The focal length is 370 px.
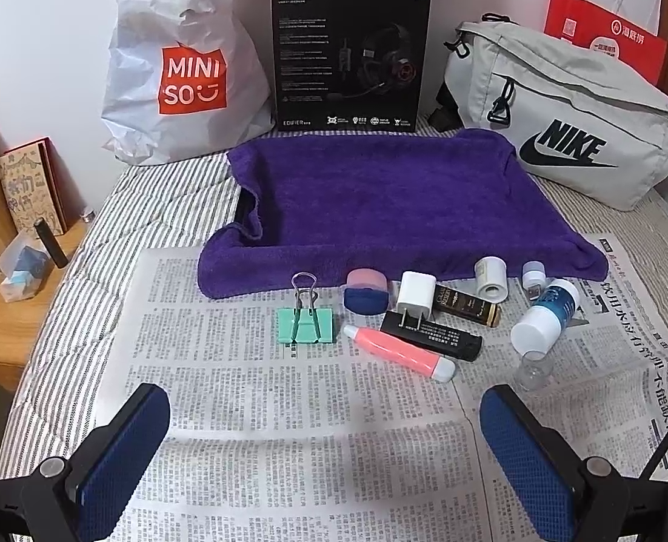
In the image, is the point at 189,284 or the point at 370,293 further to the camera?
the point at 189,284

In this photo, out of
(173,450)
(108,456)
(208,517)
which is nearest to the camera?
(108,456)

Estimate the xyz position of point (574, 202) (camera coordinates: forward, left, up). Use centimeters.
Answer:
(43.3, -33.4, 9.7)

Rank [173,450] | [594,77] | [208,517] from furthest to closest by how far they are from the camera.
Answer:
[594,77] → [173,450] → [208,517]

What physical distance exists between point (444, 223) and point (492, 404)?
0.973 ft

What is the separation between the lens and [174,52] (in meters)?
0.360

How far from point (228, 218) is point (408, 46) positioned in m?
0.337

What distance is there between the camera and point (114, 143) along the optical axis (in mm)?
452

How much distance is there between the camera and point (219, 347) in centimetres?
27.6

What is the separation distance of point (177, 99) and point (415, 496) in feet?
1.534

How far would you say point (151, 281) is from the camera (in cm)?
31.7

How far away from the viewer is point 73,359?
260mm

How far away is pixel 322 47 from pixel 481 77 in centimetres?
21.8

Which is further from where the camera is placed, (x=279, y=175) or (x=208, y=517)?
(x=279, y=175)

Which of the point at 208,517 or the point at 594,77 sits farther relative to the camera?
the point at 594,77

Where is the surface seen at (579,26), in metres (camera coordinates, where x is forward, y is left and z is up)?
(0.389, -0.382, 0.382)

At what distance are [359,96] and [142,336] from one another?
1.391 ft

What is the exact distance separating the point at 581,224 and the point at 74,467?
1.687ft

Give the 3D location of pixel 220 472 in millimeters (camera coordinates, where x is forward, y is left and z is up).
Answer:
(202, 71, -127)

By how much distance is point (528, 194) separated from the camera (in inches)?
15.37

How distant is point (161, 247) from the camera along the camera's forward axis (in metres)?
0.357

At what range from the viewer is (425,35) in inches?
16.79

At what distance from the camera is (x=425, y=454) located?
0.214 metres
